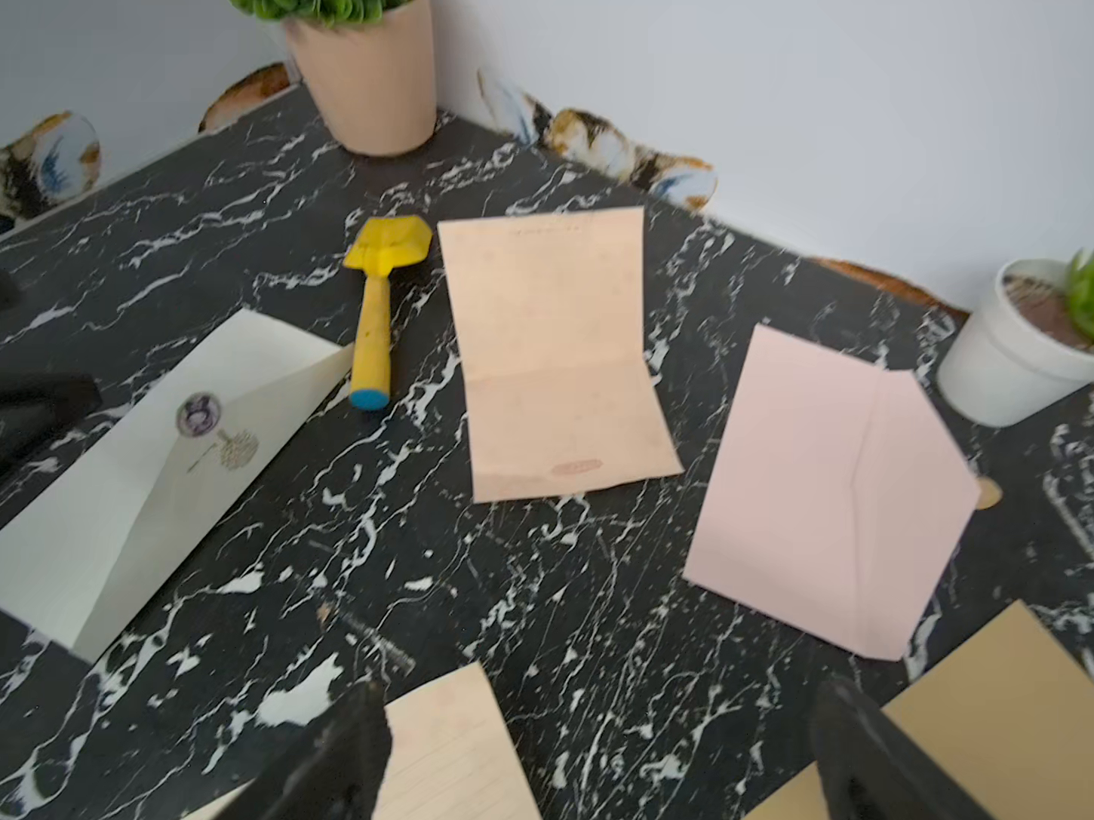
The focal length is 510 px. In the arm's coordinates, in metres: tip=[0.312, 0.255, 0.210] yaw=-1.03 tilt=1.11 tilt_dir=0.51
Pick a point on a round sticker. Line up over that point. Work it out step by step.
Round sticker: at (202, 414)
Going straight down, the gripper lands at: (580, 777)
Offset right in the picture ≈ -0.217 m
Offset up in the picture ≈ 0.152 m
Picture right, in the arm's axes = (cos(yaw), sin(yaw)) = (cos(-1.03), sin(-1.03)) = (0.515, -0.857)
Picture up, in the arm's axes = (-sin(yaw), cos(yaw)) = (0.857, 0.515)
Move = offset right × picture right + offset up × picture up = -0.217 × (0.515, -0.857) + 0.152 × (0.857, 0.515) = (0.019, 0.264) m
Target = tip + move = (0.312, 0.255) + (0.019, 0.264) = (0.331, 0.519) m
Distance to move = √(0.019² + 0.264²) = 0.265 m
Lined up before moving (within 0.02 m)? 0.265 ≥ 0.02, so no
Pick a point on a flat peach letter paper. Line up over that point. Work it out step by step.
Flat peach letter paper: at (449, 772)
Going straight down, the gripper lands at: (580, 777)
Offset right in the picture ≈ -0.056 m
Offset up in the picture ≈ -0.002 m
Picture right, in the arm's axes = (cos(yaw), sin(yaw)) = (cos(-1.03), sin(-1.03)) = (0.515, -0.857)
Picture up, in the arm's axes = (-sin(yaw), cos(yaw)) = (0.857, 0.515)
Move = offset right × picture right + offset up × picture up = -0.056 × (0.515, -0.857) + (-0.002) × (0.857, 0.515) = (-0.031, 0.047) m
Target = tip + move = (0.312, 0.255) + (-0.031, 0.047) = (0.281, 0.302) m
Distance to move = √((-0.031)² + 0.047²) = 0.056 m
Lined up before moving (within 0.02 m)? 0.056 ≥ 0.02, so no
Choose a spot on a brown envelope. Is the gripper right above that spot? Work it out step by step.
Brown envelope: at (998, 747)
Going straight down, the gripper lands at: (580, 777)
Offset right in the picture ≈ 0.224 m
Offset up in the picture ≈ 0.014 m
Picture right, in the arm's axes = (cos(yaw), sin(yaw)) = (cos(-1.03), sin(-1.03)) = (0.515, -0.857)
Picture up, in the arm's axes = (-sin(yaw), cos(yaw)) = (0.857, 0.515)
Move = offset right × picture right + offset up × picture up = 0.224 × (0.515, -0.857) + 0.014 × (0.857, 0.515) = (0.127, -0.185) m
Target = tip + move = (0.312, 0.255) + (0.127, -0.185) = (0.439, 0.070) m
Distance to move = √(0.127² + (-0.185)²) = 0.224 m
Lined up (within 0.02 m)? 0.224 ≥ 0.02, so no
